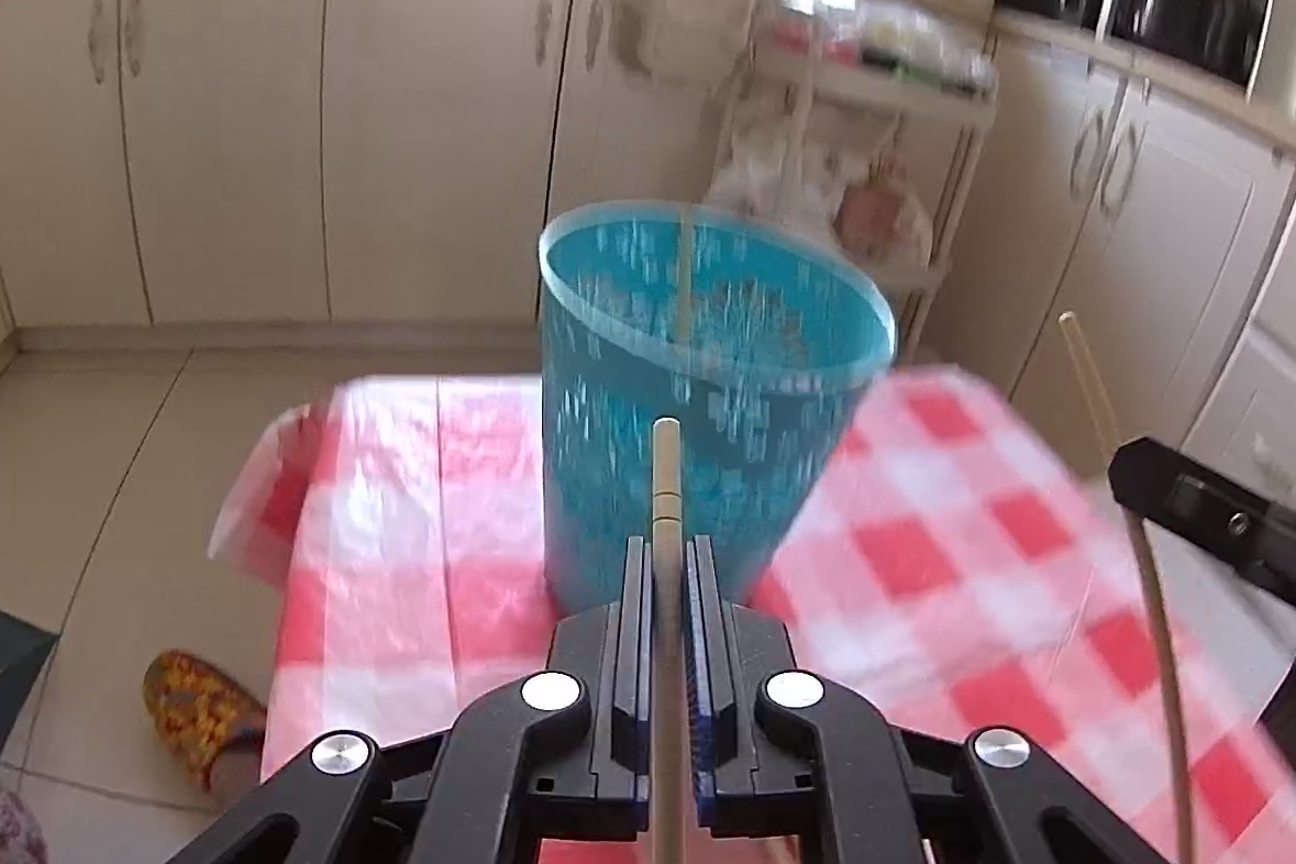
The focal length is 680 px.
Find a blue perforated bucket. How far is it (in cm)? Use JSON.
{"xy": [792, 333], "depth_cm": 29.4}
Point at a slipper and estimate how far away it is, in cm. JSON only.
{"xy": [199, 710], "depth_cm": 48.0}
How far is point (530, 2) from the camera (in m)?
0.869
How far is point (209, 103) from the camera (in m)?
0.819
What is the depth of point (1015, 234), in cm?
102.2
